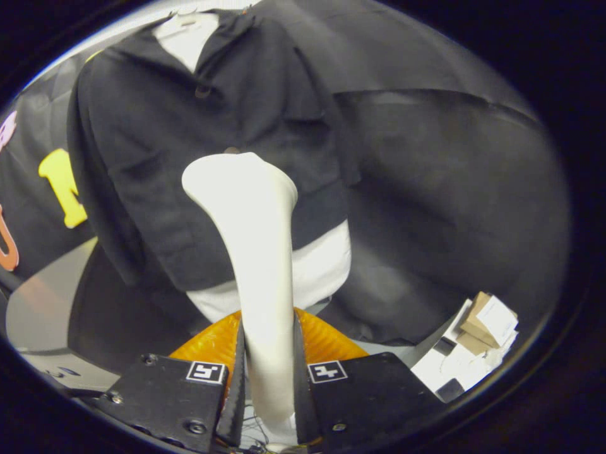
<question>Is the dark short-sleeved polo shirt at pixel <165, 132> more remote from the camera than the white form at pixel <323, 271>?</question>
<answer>no</answer>
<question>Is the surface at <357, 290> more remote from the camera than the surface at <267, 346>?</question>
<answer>yes</answer>
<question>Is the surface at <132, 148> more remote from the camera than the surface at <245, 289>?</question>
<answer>yes</answer>
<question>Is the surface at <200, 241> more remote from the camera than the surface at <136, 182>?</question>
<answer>yes</answer>
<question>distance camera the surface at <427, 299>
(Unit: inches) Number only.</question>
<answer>23.9</answer>
